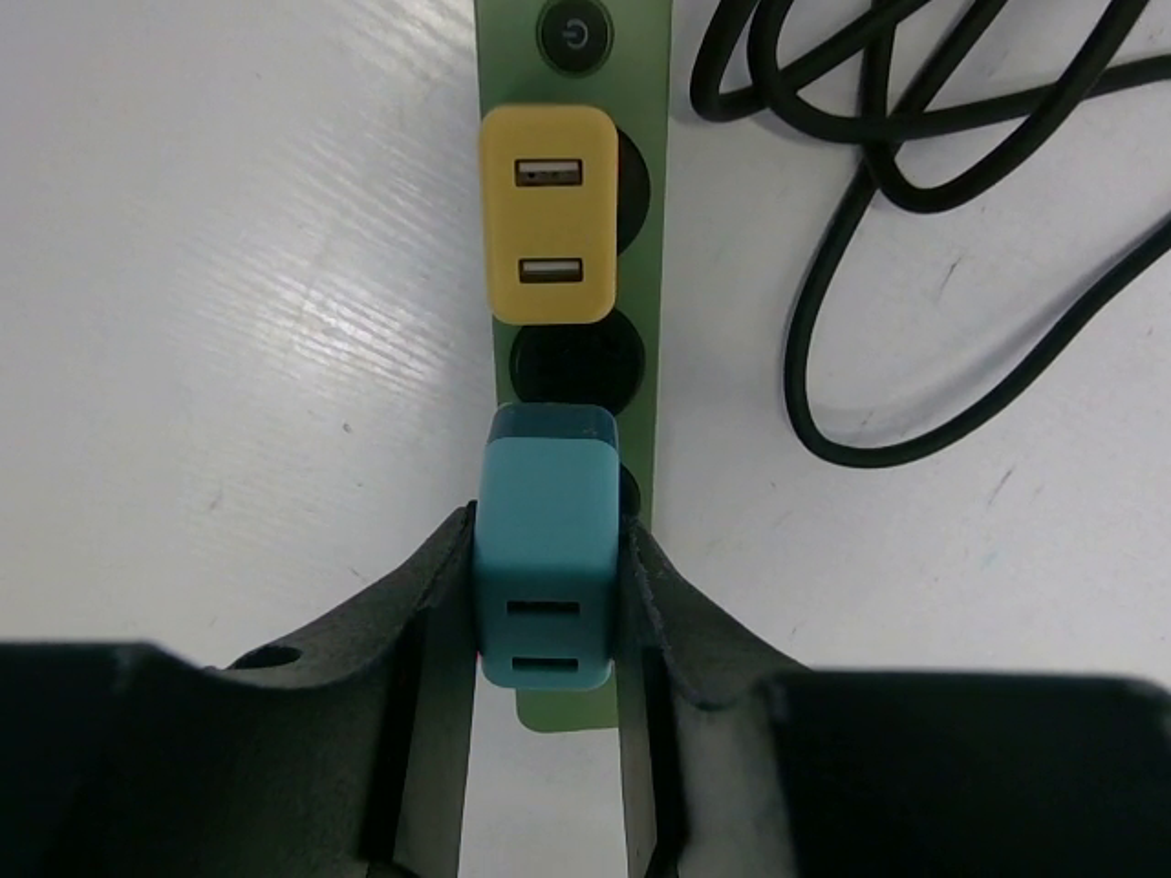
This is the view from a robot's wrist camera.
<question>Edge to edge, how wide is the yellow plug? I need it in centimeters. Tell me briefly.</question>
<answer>Just about 2.5 cm.</answer>
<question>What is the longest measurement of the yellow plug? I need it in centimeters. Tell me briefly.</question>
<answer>It's about 3.9 cm long.</answer>
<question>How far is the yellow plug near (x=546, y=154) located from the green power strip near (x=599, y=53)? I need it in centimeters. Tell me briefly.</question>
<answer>5.4 cm or so.</answer>
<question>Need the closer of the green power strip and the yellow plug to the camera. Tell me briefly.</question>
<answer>Pretty sure it's the yellow plug.</answer>
